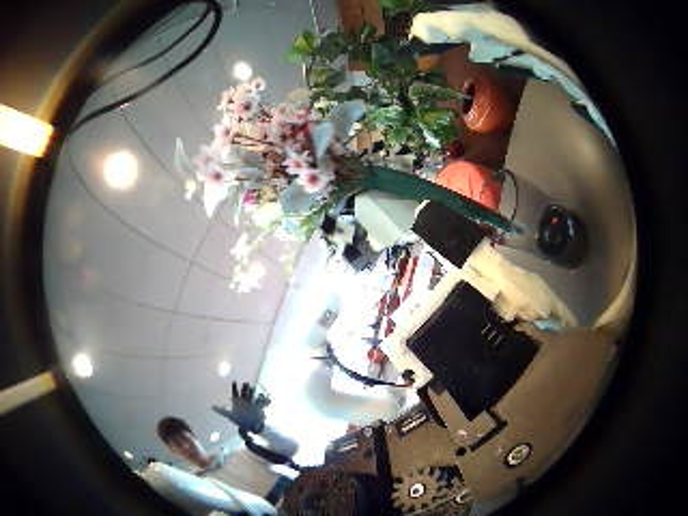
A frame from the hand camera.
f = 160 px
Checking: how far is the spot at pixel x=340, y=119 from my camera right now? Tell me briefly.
That's 0.188 m.
